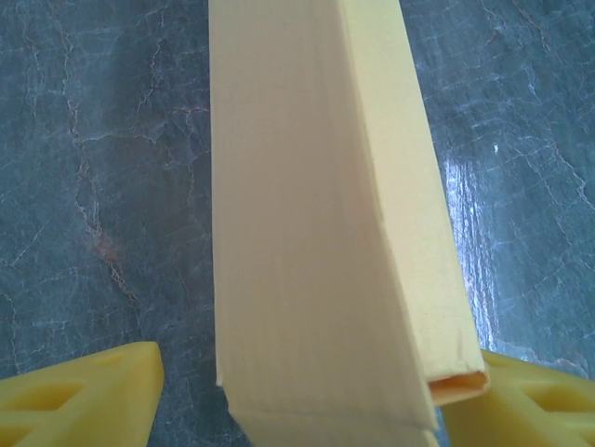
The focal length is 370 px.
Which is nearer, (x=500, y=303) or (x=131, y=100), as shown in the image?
(x=500, y=303)

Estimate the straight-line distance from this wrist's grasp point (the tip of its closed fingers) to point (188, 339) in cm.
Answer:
9.6

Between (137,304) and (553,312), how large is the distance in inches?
8.04

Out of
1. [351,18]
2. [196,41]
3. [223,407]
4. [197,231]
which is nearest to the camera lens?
[351,18]

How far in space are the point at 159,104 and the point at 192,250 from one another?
8.6cm

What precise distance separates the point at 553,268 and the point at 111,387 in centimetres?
20.3

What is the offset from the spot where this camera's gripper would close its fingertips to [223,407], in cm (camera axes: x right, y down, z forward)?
(-3.3, 4.8, 7.2)

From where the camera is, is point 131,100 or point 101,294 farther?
point 131,100

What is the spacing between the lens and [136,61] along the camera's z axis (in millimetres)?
210

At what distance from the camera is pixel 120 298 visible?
17.6cm

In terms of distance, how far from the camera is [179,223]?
0.612 ft

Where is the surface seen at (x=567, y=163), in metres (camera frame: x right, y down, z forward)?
(0.152, -0.034, 0.200)

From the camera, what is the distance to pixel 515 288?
182 millimetres

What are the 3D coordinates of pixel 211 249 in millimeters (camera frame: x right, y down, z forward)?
(-41, 12, 184)

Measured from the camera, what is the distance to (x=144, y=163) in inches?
7.65

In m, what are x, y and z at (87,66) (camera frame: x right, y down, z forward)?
(-0.118, -0.091, 0.209)

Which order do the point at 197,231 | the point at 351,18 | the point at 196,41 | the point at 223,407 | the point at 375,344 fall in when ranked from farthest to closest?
the point at 196,41
the point at 197,231
the point at 223,407
the point at 351,18
the point at 375,344

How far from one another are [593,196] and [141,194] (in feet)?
0.790

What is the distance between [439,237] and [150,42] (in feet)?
0.703

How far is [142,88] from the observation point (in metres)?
0.206

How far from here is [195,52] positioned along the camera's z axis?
21.3cm

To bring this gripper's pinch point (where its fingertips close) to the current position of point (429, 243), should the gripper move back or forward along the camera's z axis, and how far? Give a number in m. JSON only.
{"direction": "back", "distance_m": 0.028}

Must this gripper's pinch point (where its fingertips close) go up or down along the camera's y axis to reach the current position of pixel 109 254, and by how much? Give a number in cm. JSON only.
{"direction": "up", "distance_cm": 2.0}

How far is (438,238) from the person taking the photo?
0.219ft

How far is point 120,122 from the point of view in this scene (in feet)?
0.657

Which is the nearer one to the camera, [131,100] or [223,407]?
[223,407]

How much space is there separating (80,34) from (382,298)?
242mm
